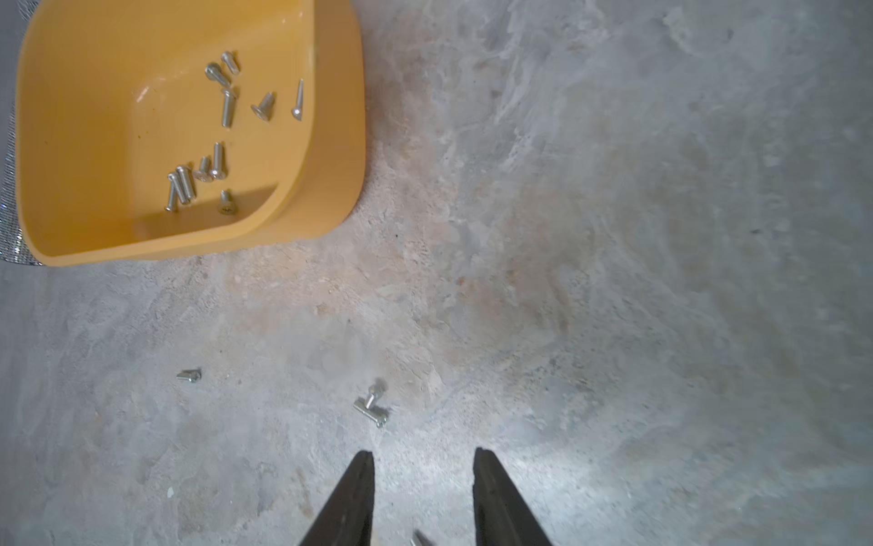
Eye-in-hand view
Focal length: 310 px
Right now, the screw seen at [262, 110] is 230 millimeters from the gripper tips.
